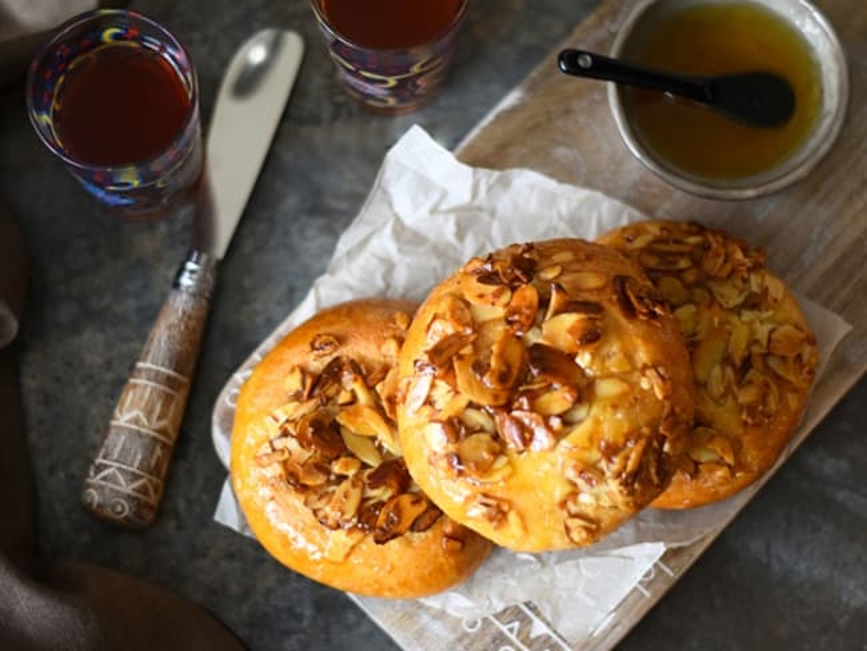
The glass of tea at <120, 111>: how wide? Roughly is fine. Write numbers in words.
six centimetres
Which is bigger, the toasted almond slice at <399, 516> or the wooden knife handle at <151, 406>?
the wooden knife handle
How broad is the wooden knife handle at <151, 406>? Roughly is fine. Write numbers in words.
two centimetres
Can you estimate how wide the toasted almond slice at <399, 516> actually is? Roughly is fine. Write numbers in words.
one centimetre
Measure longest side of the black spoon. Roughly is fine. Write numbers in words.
eight centimetres
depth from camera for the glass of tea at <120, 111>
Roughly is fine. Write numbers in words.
sixty-four centimetres
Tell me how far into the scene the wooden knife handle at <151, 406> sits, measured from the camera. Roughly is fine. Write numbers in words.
sixty-four centimetres
